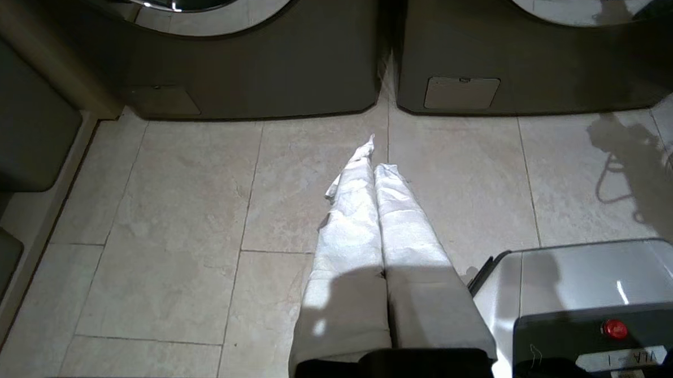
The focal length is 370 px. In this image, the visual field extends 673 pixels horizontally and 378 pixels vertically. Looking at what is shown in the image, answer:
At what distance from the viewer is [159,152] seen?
1.02 metres

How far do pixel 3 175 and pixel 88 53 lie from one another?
347 millimetres

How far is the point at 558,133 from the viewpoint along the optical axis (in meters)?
0.95

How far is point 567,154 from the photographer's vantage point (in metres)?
0.93

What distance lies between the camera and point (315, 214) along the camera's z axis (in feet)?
2.98

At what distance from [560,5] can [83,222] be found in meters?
1.18

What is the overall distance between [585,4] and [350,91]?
0.51 meters

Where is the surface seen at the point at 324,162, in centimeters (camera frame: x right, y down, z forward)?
(-3.4, -6.9, 97.0)

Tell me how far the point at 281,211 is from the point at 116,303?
17.18 inches

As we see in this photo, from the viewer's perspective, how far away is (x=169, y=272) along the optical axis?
0.88 meters

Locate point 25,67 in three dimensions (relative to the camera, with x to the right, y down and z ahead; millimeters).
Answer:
(-712, -277, 847)

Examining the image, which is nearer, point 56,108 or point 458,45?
point 458,45

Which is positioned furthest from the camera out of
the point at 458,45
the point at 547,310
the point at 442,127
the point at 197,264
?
the point at 442,127

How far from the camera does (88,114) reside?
1.03 metres

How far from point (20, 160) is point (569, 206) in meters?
1.28

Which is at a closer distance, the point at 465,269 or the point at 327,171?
the point at 465,269

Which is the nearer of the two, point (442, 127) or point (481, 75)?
point (481, 75)

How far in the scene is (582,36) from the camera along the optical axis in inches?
29.39

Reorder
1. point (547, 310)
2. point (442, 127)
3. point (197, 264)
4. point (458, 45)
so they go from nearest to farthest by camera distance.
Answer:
point (547, 310) < point (458, 45) < point (197, 264) < point (442, 127)

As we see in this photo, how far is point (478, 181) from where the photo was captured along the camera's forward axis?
0.91 metres

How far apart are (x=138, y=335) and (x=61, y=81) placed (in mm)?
647

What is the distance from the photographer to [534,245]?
828mm

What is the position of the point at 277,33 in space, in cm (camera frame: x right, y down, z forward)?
(-12.3, -32.4, 76.8)
